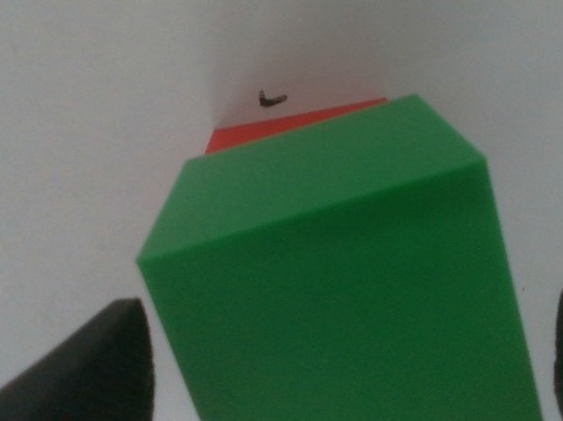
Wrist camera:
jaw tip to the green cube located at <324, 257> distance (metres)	0.02
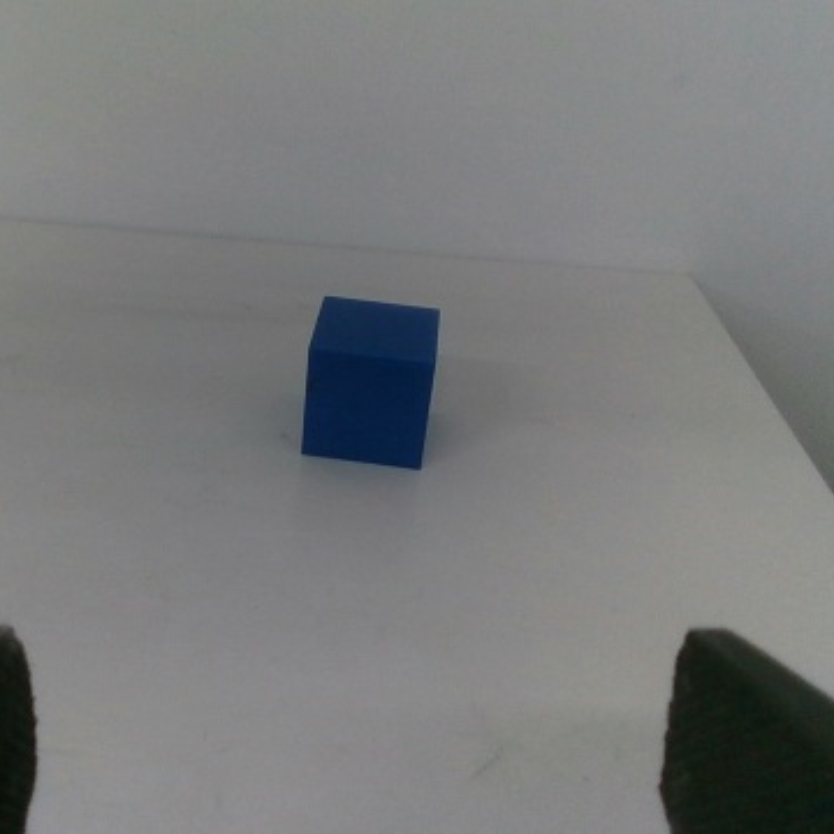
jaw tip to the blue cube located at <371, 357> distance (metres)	0.30
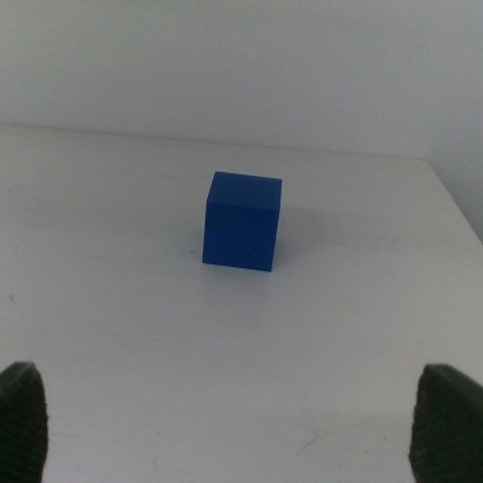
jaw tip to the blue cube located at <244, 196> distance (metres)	0.32
